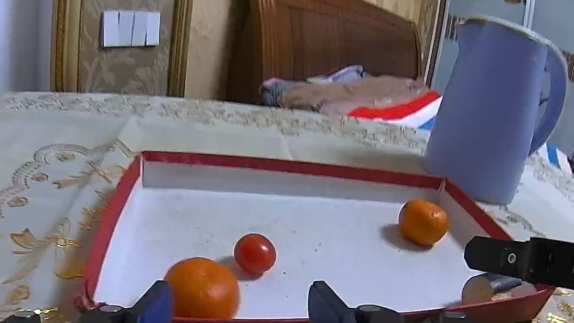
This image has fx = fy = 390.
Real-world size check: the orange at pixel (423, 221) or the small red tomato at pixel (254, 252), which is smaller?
the small red tomato
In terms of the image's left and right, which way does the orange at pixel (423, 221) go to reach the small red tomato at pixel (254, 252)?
left
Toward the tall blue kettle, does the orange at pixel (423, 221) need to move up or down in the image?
up
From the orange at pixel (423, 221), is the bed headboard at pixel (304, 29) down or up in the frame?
up
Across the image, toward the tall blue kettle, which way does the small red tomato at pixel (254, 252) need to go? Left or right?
right
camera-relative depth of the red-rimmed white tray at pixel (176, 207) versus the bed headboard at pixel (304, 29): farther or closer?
closer
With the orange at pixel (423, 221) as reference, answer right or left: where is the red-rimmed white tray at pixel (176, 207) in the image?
left
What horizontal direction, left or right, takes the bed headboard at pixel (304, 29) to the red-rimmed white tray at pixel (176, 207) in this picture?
left
